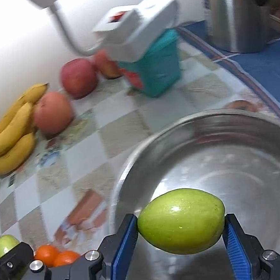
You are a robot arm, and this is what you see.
Check whether the distance from the camera to the point at <221, 192> exceeds 0.38 m. -> No.
Work out which of the green guava at pixel <181, 225> and the point at <38, 239> is closer to the camera. -> The green guava at pixel <181, 225>.
What's the z-distance of the point at <100, 106> from the camera (m)? -> About 0.328 m.
Estimate how far from the lens the point at <87, 147> is. Measure in m. -> About 0.285 m.
